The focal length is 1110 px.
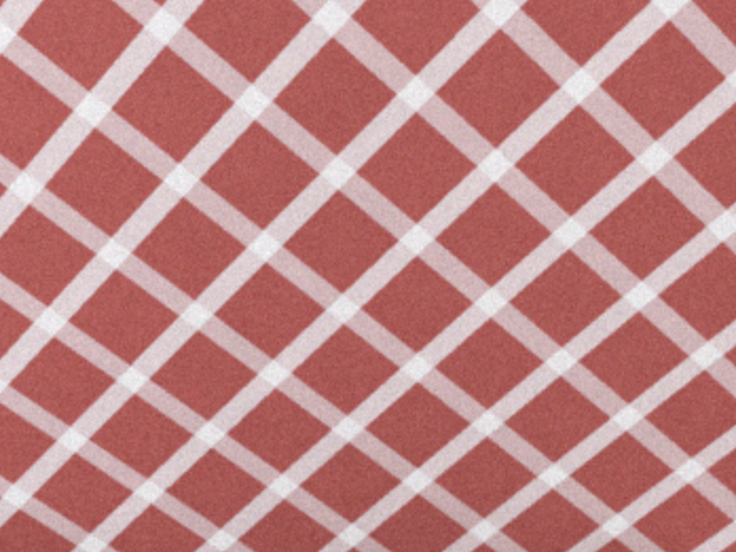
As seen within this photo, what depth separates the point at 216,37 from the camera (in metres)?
0.107

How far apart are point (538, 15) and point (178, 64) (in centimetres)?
3.5

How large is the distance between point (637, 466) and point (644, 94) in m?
0.047

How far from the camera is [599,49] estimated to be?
4.33 inches

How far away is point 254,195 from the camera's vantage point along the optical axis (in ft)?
0.379

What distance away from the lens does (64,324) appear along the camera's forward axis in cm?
12.2

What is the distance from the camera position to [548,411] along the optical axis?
13.0 centimetres

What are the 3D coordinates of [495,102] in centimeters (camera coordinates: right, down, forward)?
(1.3, -1.7, 11.2)

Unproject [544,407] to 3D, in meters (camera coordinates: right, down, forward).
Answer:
(0.020, 0.015, 0.130)

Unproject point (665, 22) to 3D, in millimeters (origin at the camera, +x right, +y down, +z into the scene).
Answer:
(29, -24, 109)

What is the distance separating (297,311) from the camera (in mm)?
122

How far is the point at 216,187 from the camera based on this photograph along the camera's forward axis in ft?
0.377

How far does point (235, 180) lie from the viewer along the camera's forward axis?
4.51 inches

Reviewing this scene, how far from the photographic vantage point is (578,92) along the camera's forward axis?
0.112 m
